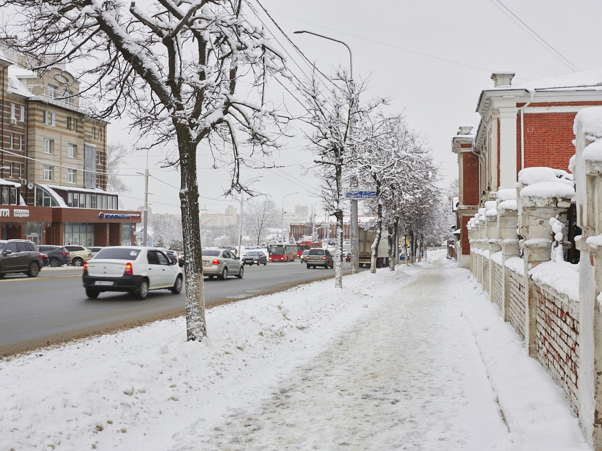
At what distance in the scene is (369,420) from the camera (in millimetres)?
5312

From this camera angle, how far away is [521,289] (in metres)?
7.76

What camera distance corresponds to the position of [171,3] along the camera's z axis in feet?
26.9

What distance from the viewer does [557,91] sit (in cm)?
2253

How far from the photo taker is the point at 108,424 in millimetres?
5000

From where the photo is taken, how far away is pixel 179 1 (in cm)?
840

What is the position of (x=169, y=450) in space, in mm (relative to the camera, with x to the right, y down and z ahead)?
(-1132, 1944, 4691)

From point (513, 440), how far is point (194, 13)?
6.79m

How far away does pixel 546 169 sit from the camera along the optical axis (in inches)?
235

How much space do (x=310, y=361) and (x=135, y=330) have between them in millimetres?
3905

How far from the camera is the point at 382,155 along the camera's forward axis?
25066 millimetres

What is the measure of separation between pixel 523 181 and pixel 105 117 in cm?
643

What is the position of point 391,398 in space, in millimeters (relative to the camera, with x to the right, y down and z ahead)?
(1021, 1955, 6085)

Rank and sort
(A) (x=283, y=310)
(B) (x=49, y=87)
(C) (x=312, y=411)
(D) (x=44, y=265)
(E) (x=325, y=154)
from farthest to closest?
(B) (x=49, y=87) > (D) (x=44, y=265) > (E) (x=325, y=154) > (A) (x=283, y=310) > (C) (x=312, y=411)

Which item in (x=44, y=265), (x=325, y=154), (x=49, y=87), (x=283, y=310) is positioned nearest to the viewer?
(x=283, y=310)

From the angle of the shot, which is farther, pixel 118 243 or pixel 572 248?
pixel 118 243

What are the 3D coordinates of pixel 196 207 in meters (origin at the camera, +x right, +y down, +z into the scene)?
(-1.56, -0.27, 8.14)

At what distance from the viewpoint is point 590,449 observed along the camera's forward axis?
3530 millimetres

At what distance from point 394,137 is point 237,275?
11.6 m

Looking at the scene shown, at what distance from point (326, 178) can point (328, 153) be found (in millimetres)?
3870

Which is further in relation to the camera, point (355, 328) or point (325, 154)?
point (325, 154)

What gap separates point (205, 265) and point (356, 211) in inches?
308

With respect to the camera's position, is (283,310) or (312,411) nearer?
(312,411)
